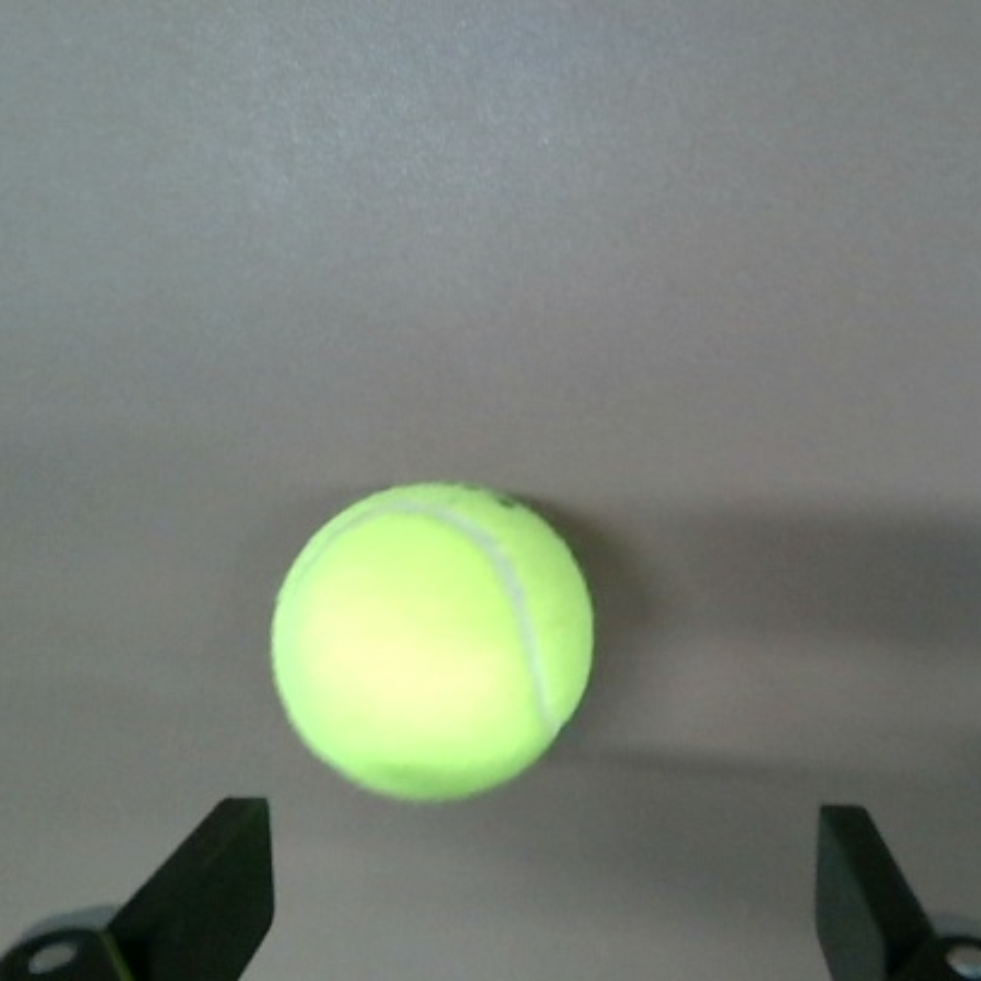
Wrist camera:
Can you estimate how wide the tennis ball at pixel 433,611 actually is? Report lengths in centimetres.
6.7 centimeters, roughly.
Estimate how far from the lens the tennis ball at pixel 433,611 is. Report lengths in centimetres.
Close to 18.2 centimeters.
